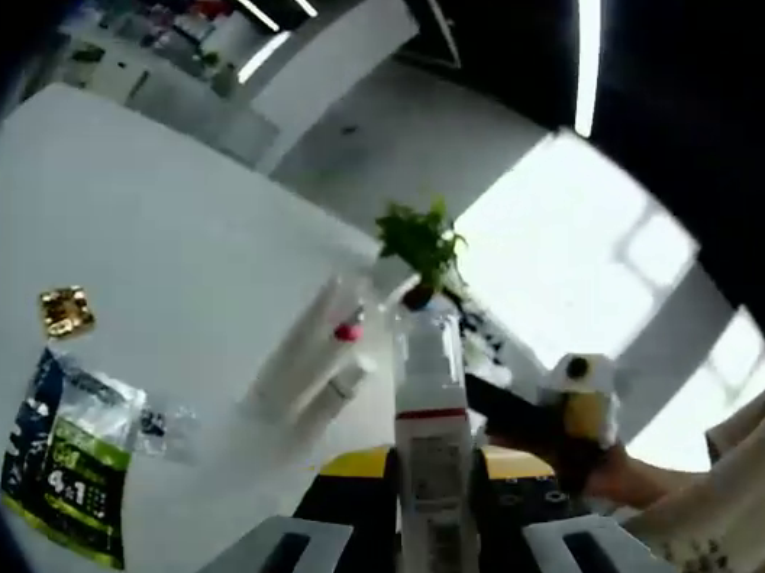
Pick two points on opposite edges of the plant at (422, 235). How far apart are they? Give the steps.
Actual size: about 31.4 cm
Endpoints: (384, 211), (456, 257)
Size in the image = sqrt((456 - 384)^2 + (257 - 211)^2) = 85 px
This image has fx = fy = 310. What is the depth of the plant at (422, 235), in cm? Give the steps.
Distance from the camera = focal length * actual size / size in the image = 310 * 31.4 / 85 = 114.5 cm
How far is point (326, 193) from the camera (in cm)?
285.5
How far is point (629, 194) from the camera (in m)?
2.046
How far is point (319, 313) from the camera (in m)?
0.246
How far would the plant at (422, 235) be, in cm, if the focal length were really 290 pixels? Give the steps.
Distance from the camera = focal length * actual size / size in the image = 290 * 31.4 / 85 = 107.1 cm
